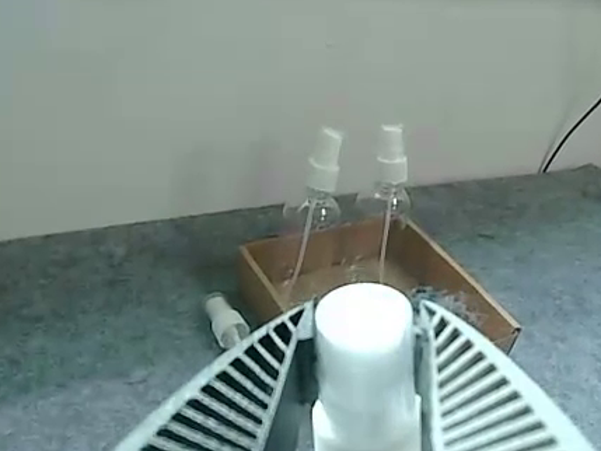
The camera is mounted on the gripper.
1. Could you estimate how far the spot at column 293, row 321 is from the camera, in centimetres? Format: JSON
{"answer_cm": 13.2}
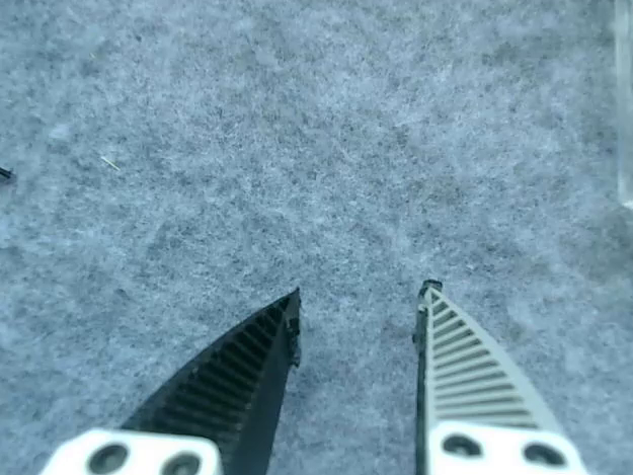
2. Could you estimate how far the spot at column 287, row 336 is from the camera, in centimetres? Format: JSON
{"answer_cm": 11.8}
